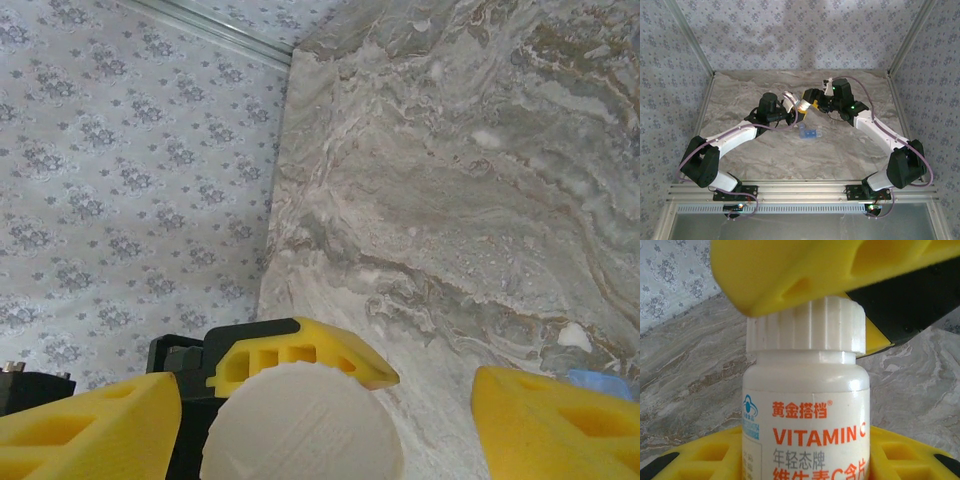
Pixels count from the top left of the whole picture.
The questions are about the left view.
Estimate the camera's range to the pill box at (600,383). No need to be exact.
10 inches
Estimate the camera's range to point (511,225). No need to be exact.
13 inches
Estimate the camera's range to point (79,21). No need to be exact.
24 inches
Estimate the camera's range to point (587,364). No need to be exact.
10 inches
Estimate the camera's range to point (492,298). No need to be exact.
13 inches
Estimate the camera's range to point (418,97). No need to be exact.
17 inches
